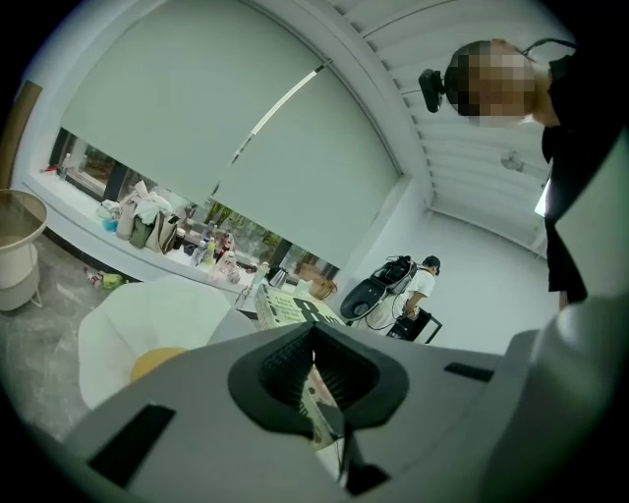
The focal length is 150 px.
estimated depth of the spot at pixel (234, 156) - 0.917 m
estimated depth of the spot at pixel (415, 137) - 1.368 m
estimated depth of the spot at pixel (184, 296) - 0.634 m
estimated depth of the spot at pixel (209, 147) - 0.800 m
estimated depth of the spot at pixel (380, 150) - 1.565 m
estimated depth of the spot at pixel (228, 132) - 0.814 m
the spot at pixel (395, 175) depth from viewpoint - 1.873 m
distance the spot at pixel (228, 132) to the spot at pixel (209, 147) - 0.177 m
